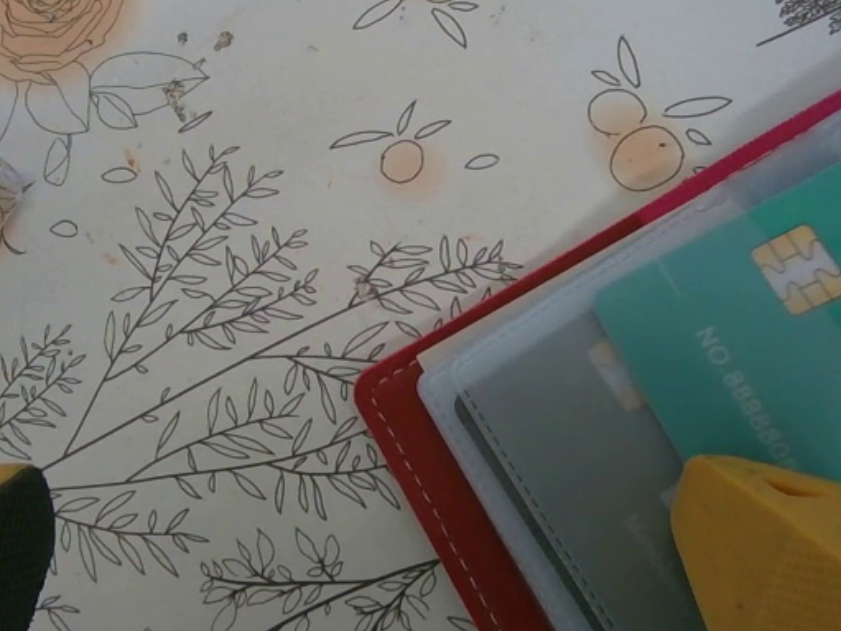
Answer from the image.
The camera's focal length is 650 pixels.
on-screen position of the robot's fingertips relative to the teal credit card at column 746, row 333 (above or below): below
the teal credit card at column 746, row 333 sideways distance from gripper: right 5.6 cm
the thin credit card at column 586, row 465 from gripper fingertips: 3.5 cm
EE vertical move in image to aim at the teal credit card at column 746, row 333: up
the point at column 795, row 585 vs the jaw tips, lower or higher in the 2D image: lower
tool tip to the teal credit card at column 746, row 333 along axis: 1.1 cm
